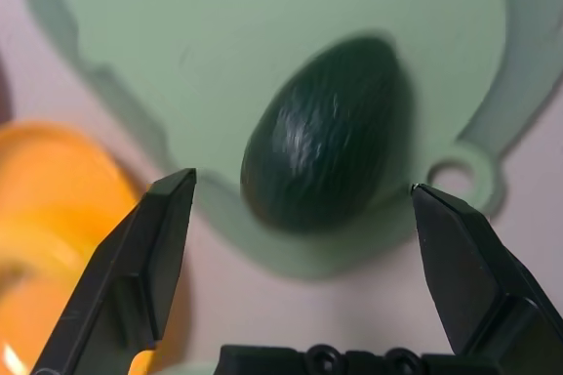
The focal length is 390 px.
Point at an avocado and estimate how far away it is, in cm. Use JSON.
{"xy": [327, 134], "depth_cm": 14.7}
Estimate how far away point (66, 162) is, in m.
0.28
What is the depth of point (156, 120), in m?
0.25
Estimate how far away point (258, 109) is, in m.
0.21
